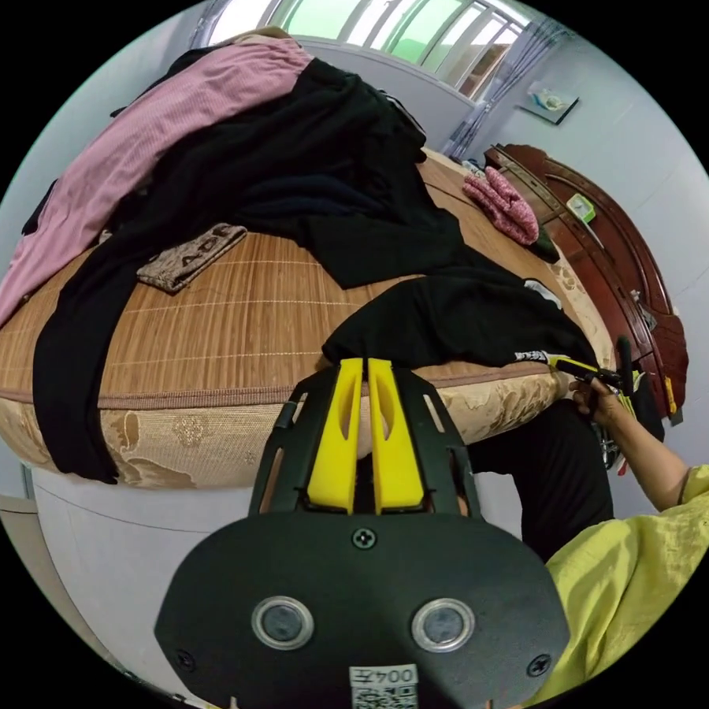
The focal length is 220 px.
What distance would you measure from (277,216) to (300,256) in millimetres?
111

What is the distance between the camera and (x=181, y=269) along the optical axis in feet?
0.995

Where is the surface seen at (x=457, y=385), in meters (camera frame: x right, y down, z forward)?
(0.197, 0.058, 0.398)

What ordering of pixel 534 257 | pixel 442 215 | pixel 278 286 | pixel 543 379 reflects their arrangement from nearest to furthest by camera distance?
1. pixel 278 286
2. pixel 543 379
3. pixel 442 215
4. pixel 534 257

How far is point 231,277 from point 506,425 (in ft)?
2.413

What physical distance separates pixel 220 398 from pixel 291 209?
0.392m

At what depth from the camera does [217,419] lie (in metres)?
0.253

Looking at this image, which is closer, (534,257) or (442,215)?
(442,215)

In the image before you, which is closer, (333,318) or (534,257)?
(333,318)

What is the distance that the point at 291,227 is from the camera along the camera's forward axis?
41.9 cm

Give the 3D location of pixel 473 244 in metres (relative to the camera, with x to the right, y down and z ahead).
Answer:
(0.468, -0.447, 0.760)

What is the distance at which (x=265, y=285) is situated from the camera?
35.9 cm

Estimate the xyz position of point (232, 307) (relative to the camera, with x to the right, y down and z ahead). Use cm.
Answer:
(-19.3, -7.6, 32.2)

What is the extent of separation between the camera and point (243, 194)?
0.352 meters

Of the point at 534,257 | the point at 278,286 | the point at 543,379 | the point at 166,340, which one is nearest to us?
the point at 166,340

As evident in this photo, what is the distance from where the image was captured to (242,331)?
0.309 m

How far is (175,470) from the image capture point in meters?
0.245

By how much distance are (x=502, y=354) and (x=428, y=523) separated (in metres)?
0.537

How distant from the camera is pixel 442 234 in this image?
631 mm

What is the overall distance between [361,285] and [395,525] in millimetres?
420

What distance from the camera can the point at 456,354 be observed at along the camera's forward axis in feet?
1.376

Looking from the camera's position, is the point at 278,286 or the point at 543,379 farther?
the point at 543,379

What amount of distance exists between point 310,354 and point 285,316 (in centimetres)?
7.7
